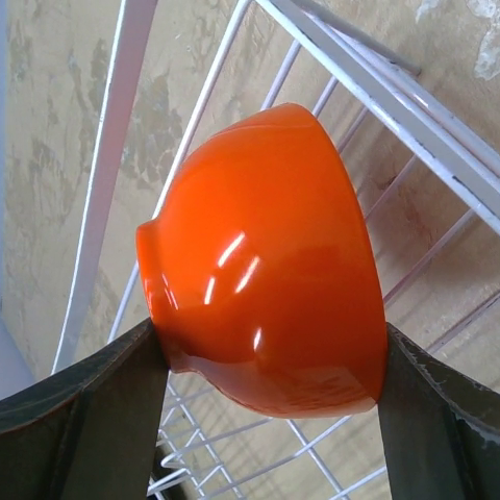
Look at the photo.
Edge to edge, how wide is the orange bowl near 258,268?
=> 6.3 cm
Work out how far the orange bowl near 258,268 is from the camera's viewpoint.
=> 11.0 cm
